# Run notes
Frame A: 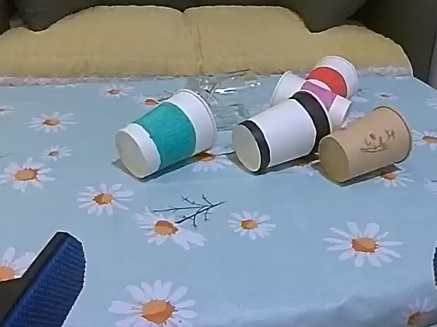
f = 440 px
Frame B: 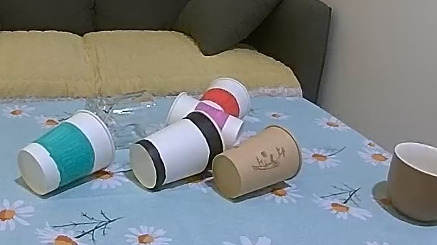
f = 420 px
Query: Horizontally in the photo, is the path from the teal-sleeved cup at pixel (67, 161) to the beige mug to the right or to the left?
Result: Right
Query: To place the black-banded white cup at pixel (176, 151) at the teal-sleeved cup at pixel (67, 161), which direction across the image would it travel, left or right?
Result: Left
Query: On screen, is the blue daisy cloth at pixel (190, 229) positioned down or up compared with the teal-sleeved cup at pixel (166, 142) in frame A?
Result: Down
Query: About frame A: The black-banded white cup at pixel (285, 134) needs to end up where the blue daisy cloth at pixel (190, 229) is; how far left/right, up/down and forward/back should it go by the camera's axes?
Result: 3.5 inches to the left; 3.2 inches down; 3.5 inches back
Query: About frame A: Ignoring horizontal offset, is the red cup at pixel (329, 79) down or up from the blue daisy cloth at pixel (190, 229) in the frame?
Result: Up
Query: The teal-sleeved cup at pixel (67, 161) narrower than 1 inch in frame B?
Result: No
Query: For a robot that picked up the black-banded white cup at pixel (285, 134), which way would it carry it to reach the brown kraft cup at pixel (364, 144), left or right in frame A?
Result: Right
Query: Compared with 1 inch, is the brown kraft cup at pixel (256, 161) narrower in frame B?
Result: No
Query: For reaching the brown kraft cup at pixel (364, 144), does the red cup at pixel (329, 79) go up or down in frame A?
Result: Down
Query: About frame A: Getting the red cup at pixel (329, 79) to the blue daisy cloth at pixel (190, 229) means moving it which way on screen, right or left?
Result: Left
